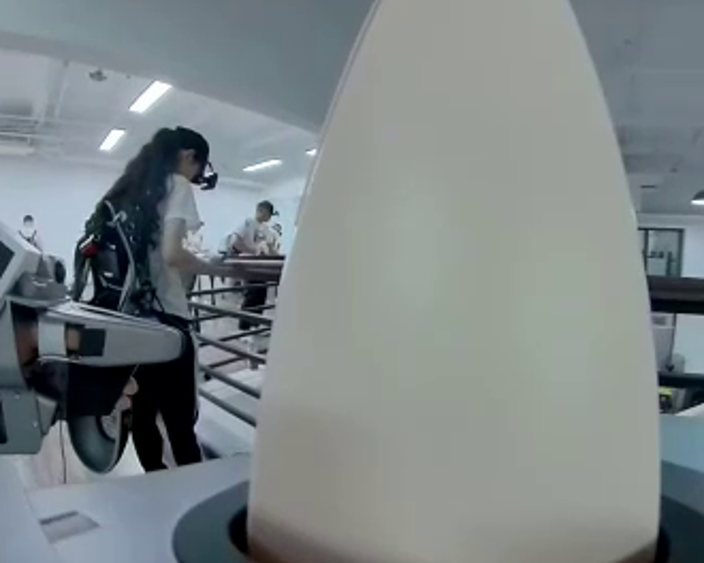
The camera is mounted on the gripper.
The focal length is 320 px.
the point at (340, 20) depth value	2.4 meters
the point at (291, 101) depth value	2.6 meters
the point at (263, 11) depth value	2.0 meters
